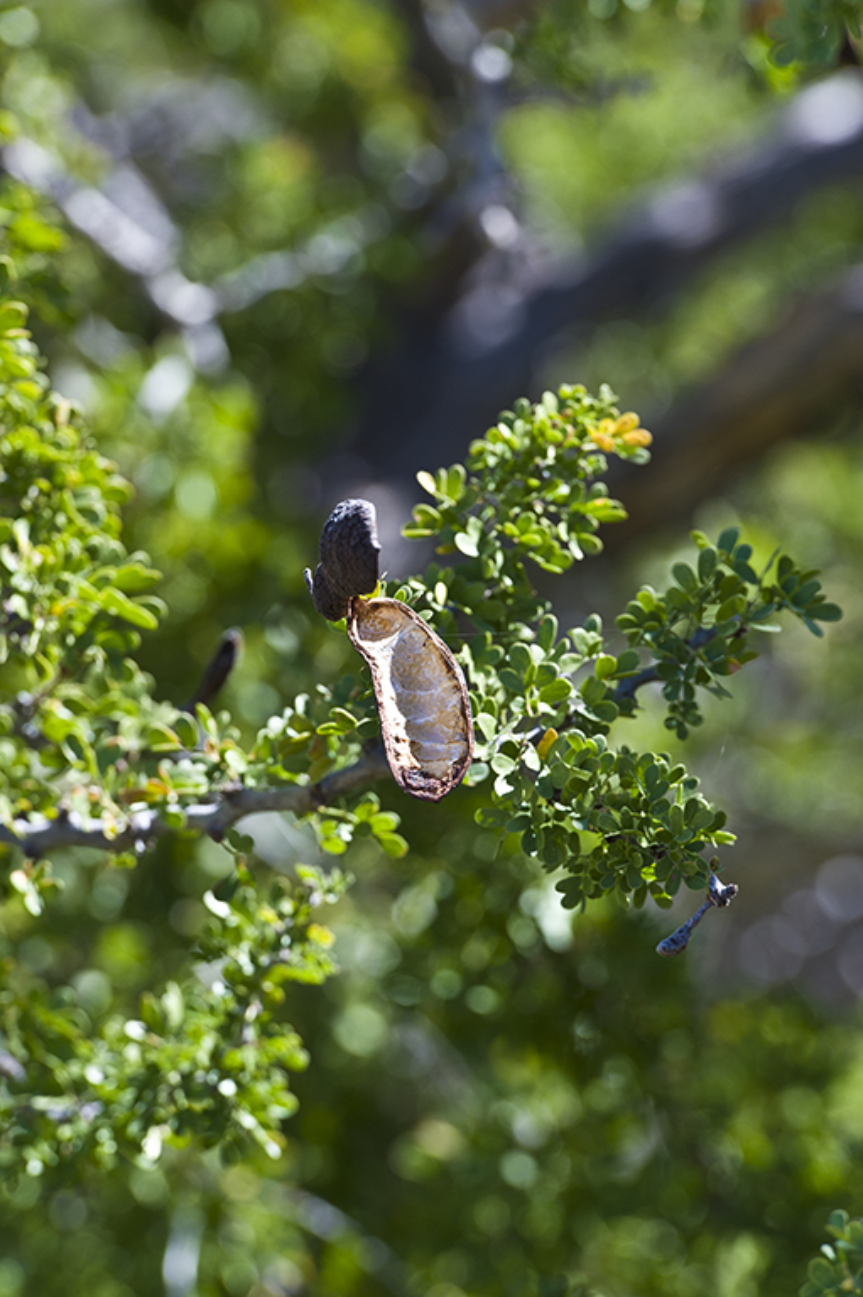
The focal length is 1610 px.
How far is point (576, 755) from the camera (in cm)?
25.3
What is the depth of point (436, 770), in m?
0.244
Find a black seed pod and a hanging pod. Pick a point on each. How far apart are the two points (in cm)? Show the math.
Black seed pod: pixel (345, 559), depth ~ 24.5 cm
Hanging pod: pixel (397, 659), depth ~ 24.9 cm
Gap across the image ~ 1.7 cm
Depth gap = 24.9 - 24.5 = 0.4 cm
Total distance = sqrt(gap across the image**2 + depth gap**2) = sqrt(1.7**2 + 0.4**2) = 1.7 cm
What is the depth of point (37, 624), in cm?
29.5
